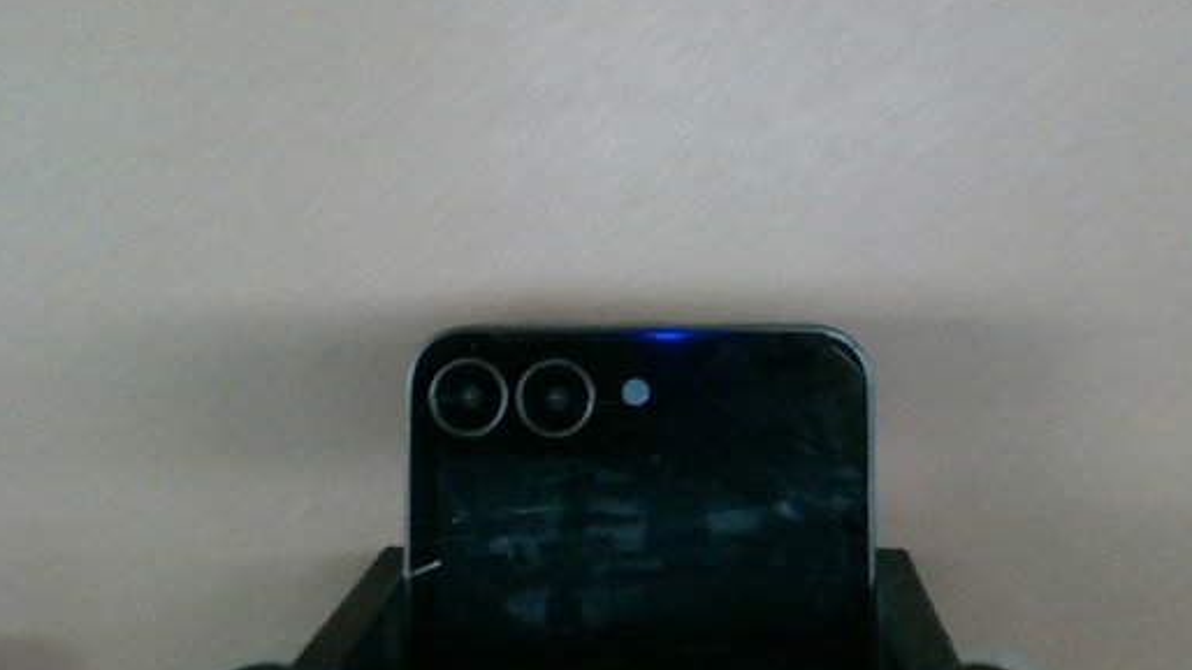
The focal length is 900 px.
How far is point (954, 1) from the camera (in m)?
0.186
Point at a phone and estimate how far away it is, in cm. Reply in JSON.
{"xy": [638, 504], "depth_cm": 14.1}
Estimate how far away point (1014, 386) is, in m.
0.190
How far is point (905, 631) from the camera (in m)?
0.125
